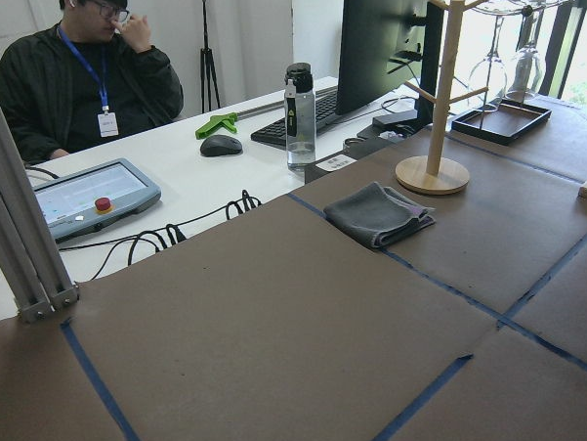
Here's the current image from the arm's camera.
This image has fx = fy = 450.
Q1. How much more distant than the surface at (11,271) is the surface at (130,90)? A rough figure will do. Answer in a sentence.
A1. The surface at (130,90) is 42 inches farther back.

